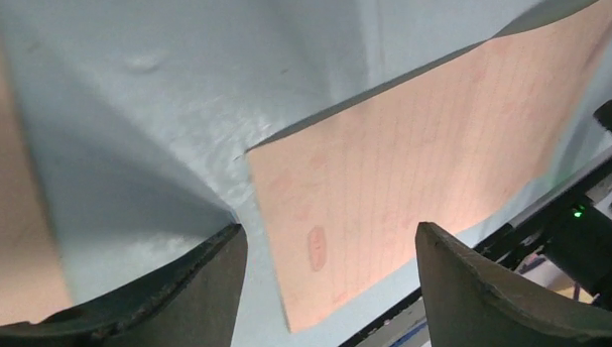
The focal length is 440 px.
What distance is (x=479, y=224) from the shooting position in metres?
0.295

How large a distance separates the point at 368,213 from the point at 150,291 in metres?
0.122

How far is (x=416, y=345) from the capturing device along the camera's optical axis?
0.394m

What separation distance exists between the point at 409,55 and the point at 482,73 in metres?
0.049

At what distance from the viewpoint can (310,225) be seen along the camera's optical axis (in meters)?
0.175

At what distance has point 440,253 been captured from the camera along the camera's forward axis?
0.114 meters

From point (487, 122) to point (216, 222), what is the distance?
13.8 centimetres

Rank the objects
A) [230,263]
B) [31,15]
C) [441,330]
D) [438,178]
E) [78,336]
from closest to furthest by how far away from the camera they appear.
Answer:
1. [78,336]
2. [31,15]
3. [441,330]
4. [230,263]
5. [438,178]

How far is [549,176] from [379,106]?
23.1cm

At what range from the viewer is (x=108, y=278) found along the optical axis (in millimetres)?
133

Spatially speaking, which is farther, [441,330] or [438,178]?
[438,178]

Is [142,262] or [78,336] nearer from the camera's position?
[78,336]

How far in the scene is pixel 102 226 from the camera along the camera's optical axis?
0.119 meters

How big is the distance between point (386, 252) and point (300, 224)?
0.271ft

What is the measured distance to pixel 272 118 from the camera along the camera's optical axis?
128 mm

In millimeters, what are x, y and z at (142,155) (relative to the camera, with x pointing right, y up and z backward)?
(-41, 4, -112)

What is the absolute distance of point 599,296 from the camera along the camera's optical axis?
1.117 ft

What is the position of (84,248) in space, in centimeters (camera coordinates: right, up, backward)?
(-6.0, -2.0, -12.0)

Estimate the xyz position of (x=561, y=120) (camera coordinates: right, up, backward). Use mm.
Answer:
(157, 33, -257)

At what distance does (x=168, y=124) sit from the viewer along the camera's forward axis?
11.0 cm

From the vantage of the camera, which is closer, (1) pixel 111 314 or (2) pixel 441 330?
(1) pixel 111 314

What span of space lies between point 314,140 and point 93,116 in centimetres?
6.7

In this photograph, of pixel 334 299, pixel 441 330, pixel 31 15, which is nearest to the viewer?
pixel 31 15
